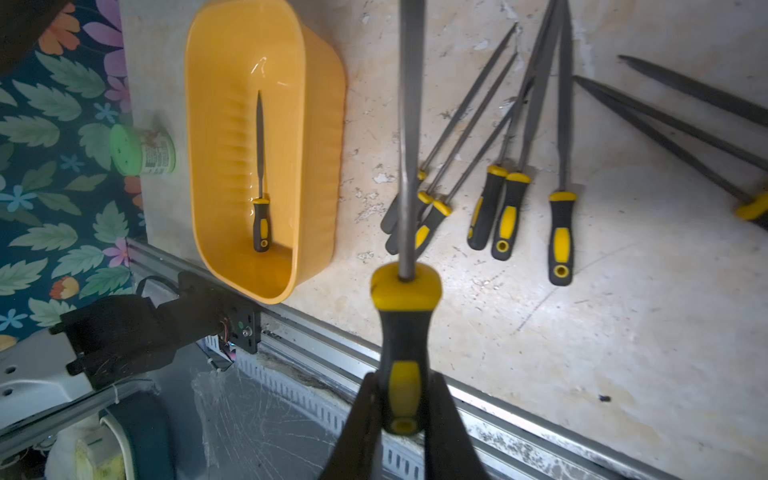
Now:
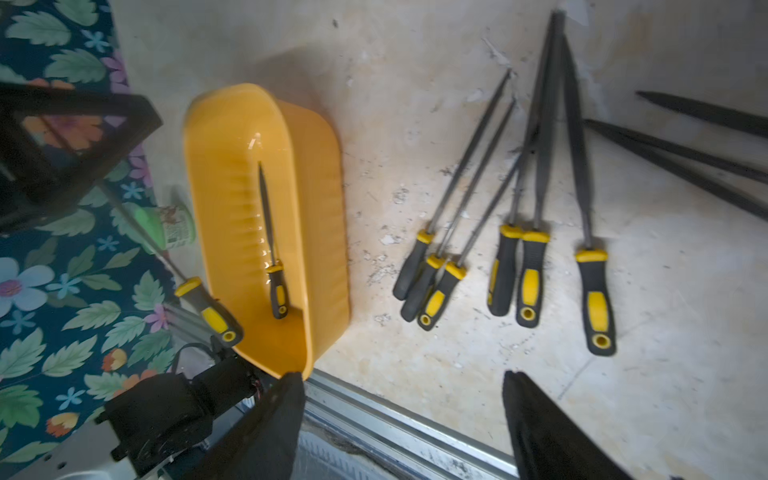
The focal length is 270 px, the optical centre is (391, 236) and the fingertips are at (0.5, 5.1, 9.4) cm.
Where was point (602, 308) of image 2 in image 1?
[566, 242]
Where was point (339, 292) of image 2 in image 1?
[328, 223]
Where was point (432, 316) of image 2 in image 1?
[415, 250]
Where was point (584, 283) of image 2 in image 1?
[553, 221]
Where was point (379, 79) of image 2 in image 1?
[394, 19]
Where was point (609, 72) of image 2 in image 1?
[599, 35]
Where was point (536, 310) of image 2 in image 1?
[510, 243]
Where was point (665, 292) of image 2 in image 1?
[617, 234]
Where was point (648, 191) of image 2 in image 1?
[615, 144]
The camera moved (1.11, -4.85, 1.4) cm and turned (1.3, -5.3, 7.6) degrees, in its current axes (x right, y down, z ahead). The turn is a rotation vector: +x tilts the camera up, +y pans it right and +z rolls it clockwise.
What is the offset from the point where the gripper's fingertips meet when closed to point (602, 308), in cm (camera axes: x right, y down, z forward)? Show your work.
In image 1: (566, 242)
Lens distortion: small
Without the rotation = (566, 242) rotated by (-1.3, 5.3, -7.6) degrees = (603, 222)
Shift in y = 222 - 308 = -86 px
Pixels from centre = 222 - 236 = -14 px
Depth = (focal length * move down - pixels from centre * move ahead) / shift = (270 * (-4.85) - (-14) * 1.4) / (-86) = (-1309.5 - (-19.6)) / (-86) = -1289.9 / (-86) = 15.0 cm
Right of the camera ~ 11.8 cm
Down from the camera ~ 3.8 cm
Offset = (right, down, depth) - fingertips = (11.8, 3.8, 15.0) - (0.5, 5.1, 9.4) = (11.3, -1.3, 5.6) cm
Is that point where the fingertips would close? no
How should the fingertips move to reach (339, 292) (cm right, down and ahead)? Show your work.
In image 1: (328, 223)
Lens distortion: small, but non-square pixels can throw off triangulation
Depth ~ 25.9 cm
Right of the camera ~ -5.0 cm
Down from the camera ~ 5.0 cm
Offset = (right, down, depth) - fingertips = (-5.0, 5.0, 25.9) - (0.5, 5.1, 9.4) = (-5.5, -0.1, 16.5) cm
Is that point where the fingertips would close? no
